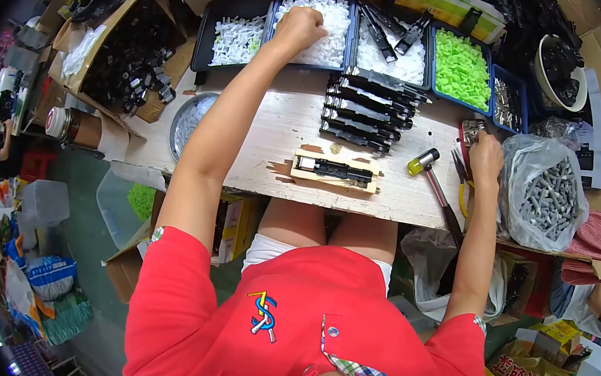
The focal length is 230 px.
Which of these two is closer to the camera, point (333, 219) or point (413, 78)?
point (413, 78)

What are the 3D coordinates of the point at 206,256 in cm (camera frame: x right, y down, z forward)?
(-8.7, 6.2, 19.1)

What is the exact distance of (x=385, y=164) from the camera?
0.374m

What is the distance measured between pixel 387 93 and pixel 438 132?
155 millimetres

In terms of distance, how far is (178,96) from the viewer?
0.405 metres

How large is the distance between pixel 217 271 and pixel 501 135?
1.151 m

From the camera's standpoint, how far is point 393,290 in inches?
38.71

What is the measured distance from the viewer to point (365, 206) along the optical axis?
0.373 meters

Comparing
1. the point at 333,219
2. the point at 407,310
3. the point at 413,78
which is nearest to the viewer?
the point at 413,78

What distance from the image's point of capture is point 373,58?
0.339 metres

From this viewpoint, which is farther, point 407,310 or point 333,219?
point 407,310

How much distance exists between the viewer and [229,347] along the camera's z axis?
14.4 centimetres

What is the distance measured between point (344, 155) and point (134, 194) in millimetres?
1196

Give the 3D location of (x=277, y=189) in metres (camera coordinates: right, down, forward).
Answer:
(-0.039, 0.003, 0.384)

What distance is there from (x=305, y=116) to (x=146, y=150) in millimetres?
339

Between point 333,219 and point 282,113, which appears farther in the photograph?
point 333,219

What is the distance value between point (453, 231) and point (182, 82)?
62.0 cm

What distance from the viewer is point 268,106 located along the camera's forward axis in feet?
1.292

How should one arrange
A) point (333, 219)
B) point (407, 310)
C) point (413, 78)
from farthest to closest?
1. point (407, 310)
2. point (333, 219)
3. point (413, 78)

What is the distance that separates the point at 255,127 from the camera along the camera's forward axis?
0.397 m

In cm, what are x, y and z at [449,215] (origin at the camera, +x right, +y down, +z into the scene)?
(27.0, 4.9, 35.0)

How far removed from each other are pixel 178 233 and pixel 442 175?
42.2cm

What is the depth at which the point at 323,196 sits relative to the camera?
37.9 centimetres
